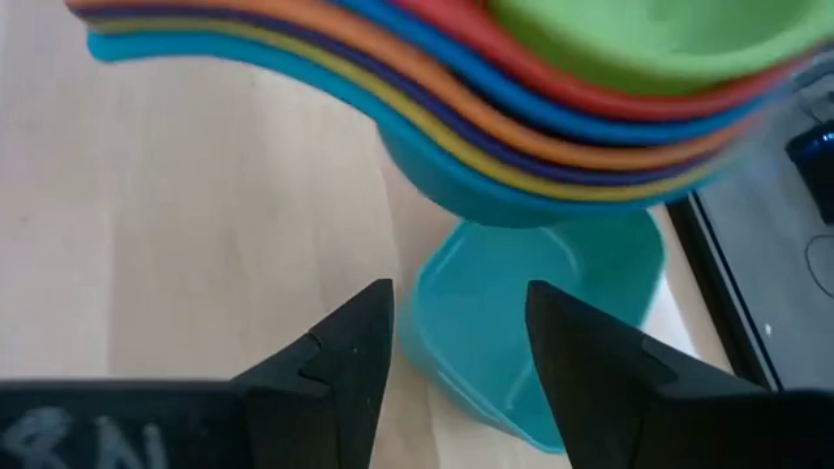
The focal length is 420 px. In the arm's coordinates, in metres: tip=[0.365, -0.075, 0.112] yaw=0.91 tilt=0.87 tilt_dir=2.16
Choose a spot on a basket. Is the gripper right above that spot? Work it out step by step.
Basket: pixel (502, 297)
Spot straight below the gripper: (352, 368)
Error right in the picture ≈ 0.089 m
Error up in the picture ≈ 0.047 m
Picture right, in the arm's axes = (cos(yaw), sin(yaw)) = (cos(0.91), sin(0.91)) = (0.614, 0.790)
Picture up, in the arm's axes = (-sin(yaw), cos(yaw)) = (-0.790, 0.614)
Move = error right × picture right + error up × picture up = 0.089 × (0.614, 0.790) + 0.047 × (-0.790, 0.614) = (0.018, 0.099) m
New position = tip + move = (0.365, -0.075) + (0.018, 0.099) = (0.383, 0.024) m
Distance to move = √(0.018² + 0.099²) = 0.101 m
Lined up (within 0.02 m)? 0.101 ≥ 0.02, so no
